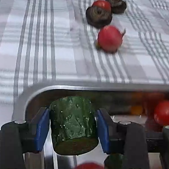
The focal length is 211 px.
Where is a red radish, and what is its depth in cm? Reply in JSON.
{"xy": [110, 39], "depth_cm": 29.1}
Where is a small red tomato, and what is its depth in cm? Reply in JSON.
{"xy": [166, 112], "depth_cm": 23.3}
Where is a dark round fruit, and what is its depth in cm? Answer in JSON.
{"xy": [98, 15], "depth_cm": 34.1}
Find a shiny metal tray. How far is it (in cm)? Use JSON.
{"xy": [39, 94], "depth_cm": 21.3}
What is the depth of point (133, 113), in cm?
25.2
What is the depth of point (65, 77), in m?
0.252
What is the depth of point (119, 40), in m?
0.295
